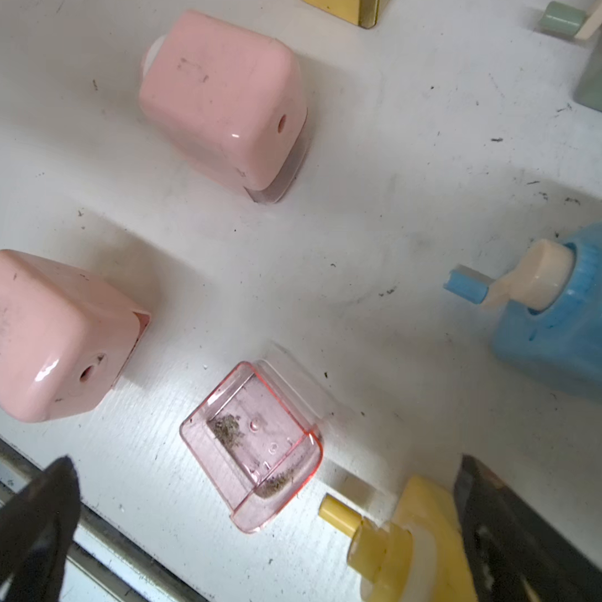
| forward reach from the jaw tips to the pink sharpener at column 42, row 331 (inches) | 3 |
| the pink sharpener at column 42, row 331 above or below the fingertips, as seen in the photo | above |
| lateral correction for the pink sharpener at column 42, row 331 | left |
